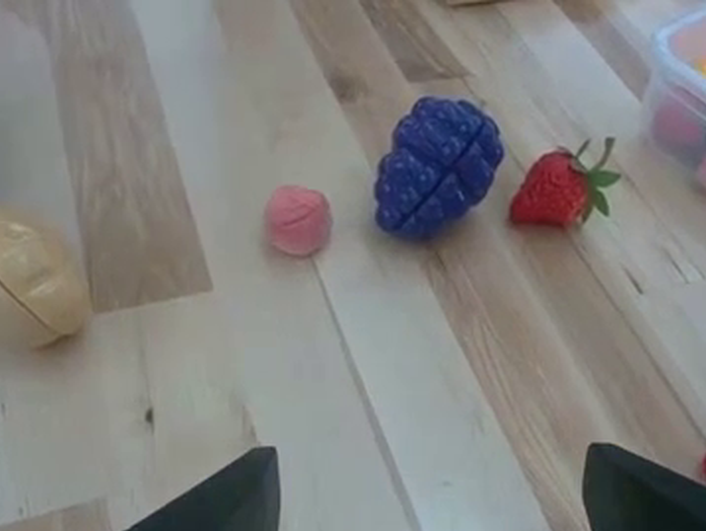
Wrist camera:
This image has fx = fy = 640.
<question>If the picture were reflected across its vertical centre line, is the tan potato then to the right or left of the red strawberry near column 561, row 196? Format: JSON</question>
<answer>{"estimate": "right"}</answer>
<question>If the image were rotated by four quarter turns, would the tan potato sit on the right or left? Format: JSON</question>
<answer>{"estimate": "left"}</answer>
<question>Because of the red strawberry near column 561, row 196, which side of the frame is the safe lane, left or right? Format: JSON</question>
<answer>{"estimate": "left"}</answer>
